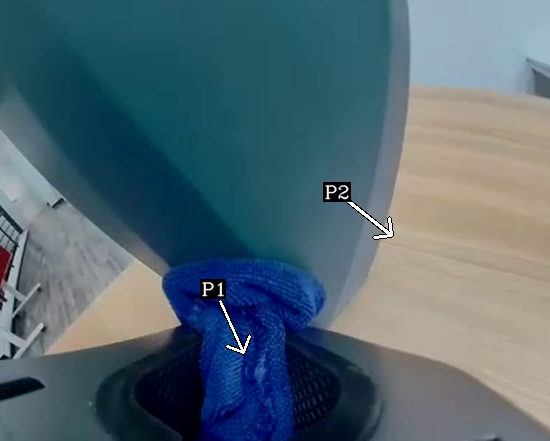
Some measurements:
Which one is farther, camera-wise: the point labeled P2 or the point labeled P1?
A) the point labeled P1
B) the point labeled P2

B) the point labeled P2

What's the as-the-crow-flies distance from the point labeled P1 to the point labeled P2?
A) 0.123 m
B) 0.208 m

B) 0.208 m

